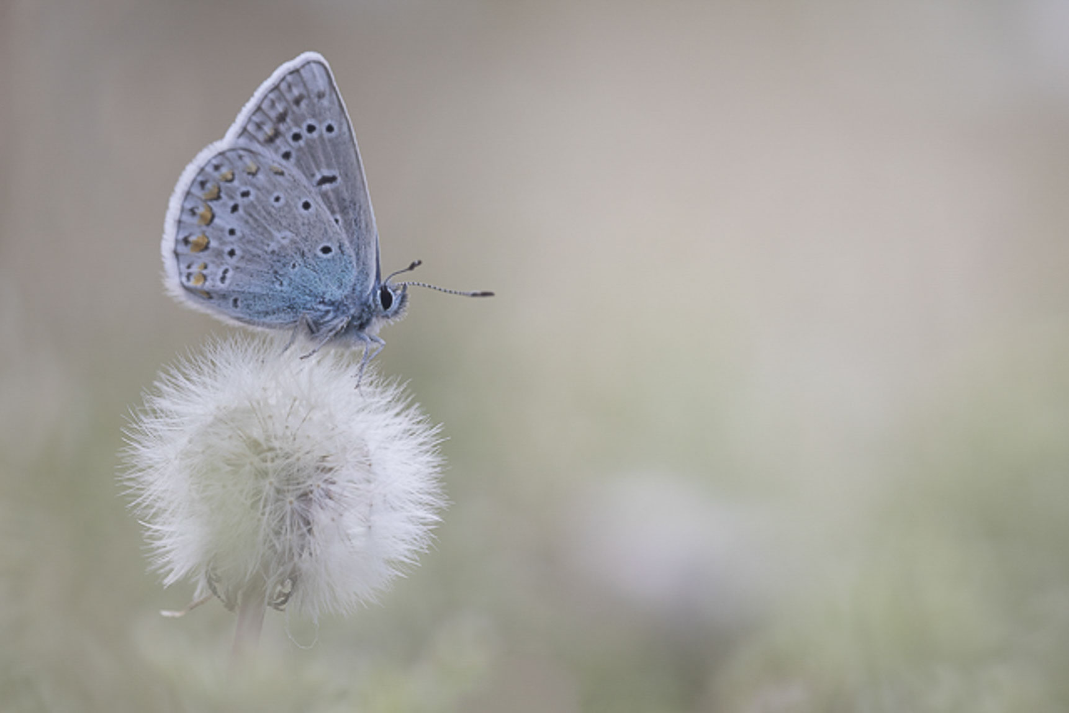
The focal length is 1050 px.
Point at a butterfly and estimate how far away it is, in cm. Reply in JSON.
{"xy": [285, 219], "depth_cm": 6.9}
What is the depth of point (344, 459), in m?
0.062
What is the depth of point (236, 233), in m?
0.068
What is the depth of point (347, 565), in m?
0.060
